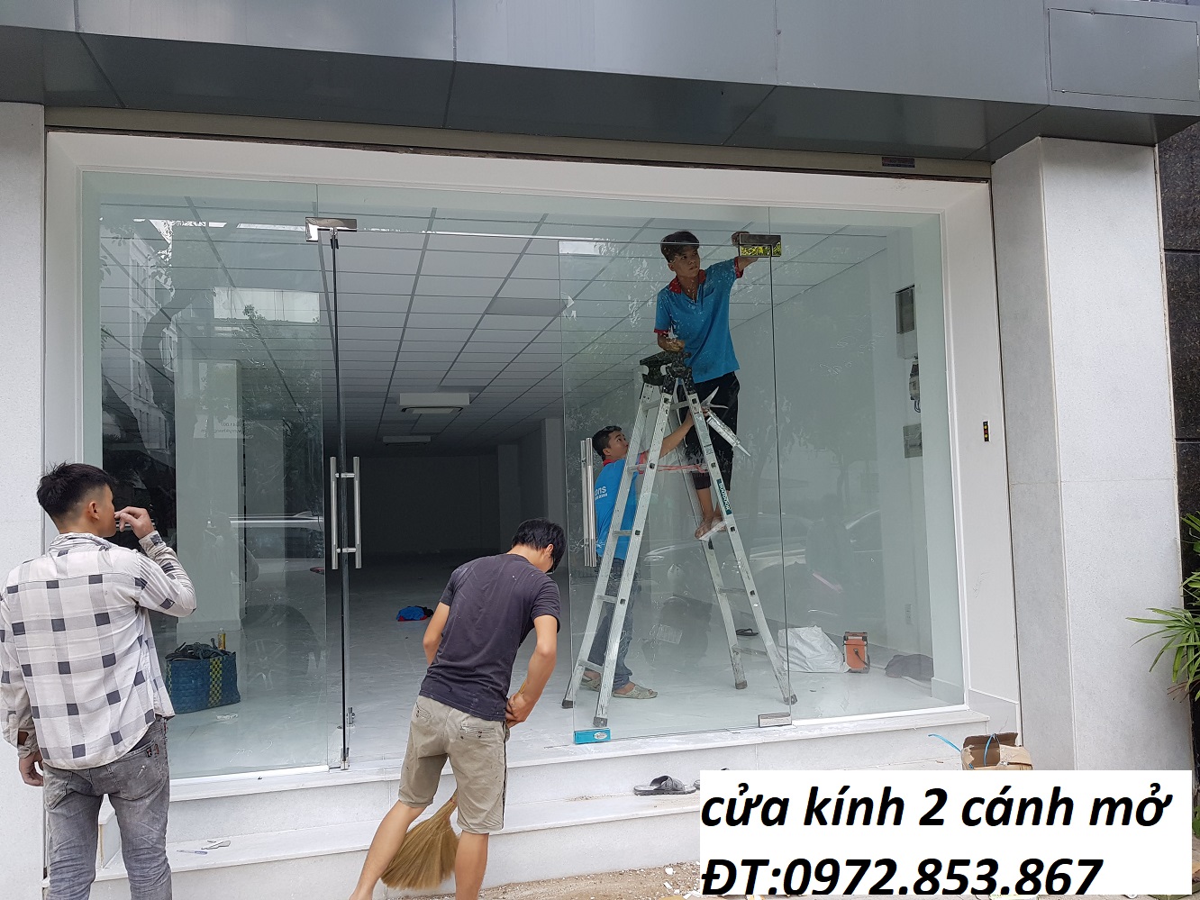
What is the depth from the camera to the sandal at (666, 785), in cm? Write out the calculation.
Opposite edges: (633, 788), (699, 785)
Physical size across the line of sight ≈ 28.2 cm
Apparent size = √((699 − 633)² + (788 − 785)²) = 66 px
Focal length ≈ 900 px
Distance from the camera = focal length × physical size / apparent size = 900 × 28.2 / 66 = 384.5 cm
